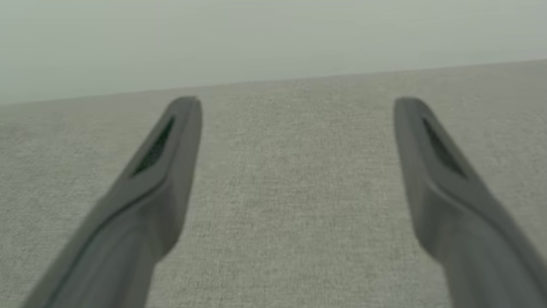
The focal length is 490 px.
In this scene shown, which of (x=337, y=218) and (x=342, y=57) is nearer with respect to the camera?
(x=337, y=218)

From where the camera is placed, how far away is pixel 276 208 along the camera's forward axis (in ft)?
1.081

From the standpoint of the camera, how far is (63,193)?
385mm

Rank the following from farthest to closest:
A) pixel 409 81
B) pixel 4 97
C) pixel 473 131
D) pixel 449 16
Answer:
pixel 4 97, pixel 449 16, pixel 409 81, pixel 473 131

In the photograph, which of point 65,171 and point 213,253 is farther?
point 65,171

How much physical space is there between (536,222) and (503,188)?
0.032 metres

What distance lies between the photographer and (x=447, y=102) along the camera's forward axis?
42.3 centimetres

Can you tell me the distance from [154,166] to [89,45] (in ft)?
2.298

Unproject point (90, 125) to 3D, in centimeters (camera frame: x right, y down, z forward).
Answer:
(-18.1, -2.9, 48.9)

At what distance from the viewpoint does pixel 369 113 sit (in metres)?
0.424

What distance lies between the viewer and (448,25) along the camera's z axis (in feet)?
2.095

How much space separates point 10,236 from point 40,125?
19.2cm

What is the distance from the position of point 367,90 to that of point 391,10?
222mm

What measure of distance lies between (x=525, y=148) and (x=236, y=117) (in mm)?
243

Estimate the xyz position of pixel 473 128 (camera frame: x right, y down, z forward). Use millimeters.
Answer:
(158, -20, 381)

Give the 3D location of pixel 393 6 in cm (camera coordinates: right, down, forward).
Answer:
(16.2, -19.9, 63.4)

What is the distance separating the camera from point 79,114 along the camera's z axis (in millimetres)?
520

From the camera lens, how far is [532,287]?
0.225 ft

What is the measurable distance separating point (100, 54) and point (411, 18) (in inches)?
18.03

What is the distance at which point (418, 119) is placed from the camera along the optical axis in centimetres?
9.9

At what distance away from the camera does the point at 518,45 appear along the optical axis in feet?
2.101

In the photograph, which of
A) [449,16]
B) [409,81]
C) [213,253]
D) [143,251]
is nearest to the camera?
[143,251]
